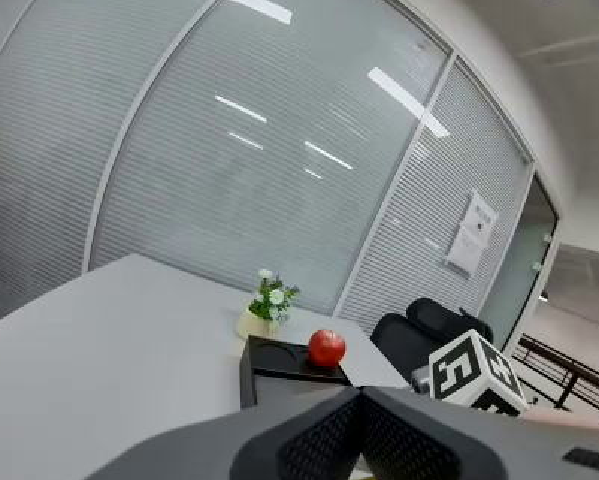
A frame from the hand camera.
Give the depth of point (360,247) relative to the camera.
A) 1039mm
B) 520mm
A)
Judge whether point (393,108) lies more than 2000mm away from the camera.
A) No
B) Yes
A)
What depth would a depth sensor at the camera report for point (426,105)?
A) 997mm
B) 1667mm
A)
